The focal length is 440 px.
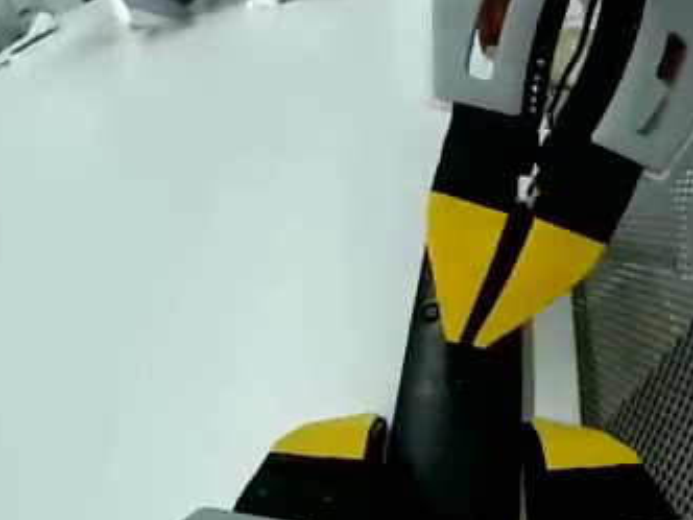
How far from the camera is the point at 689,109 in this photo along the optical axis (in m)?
0.072

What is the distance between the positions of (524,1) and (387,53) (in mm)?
289

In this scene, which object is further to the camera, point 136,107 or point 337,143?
point 136,107

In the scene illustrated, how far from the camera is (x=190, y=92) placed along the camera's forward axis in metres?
0.327

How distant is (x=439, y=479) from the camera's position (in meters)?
0.098

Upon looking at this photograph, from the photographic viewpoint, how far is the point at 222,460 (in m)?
0.132

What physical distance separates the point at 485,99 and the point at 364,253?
107 millimetres

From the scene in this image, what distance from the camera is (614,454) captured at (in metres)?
0.075

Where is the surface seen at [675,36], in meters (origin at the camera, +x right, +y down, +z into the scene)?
(0.070, -0.049, 0.068)

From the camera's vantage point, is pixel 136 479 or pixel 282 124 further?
pixel 282 124

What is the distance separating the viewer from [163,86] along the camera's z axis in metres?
0.347

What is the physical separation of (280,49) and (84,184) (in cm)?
21.8

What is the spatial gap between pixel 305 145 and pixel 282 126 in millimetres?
32

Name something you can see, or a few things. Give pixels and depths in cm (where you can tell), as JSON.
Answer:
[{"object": "black remote control", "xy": [456, 433], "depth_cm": 10.7}, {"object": "white worktop", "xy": [82, 289]}]

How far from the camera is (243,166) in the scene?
0.800 ft

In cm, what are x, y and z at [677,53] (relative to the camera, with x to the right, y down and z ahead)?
(7.2, -4.6, 7.0)

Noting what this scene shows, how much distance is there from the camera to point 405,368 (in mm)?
128
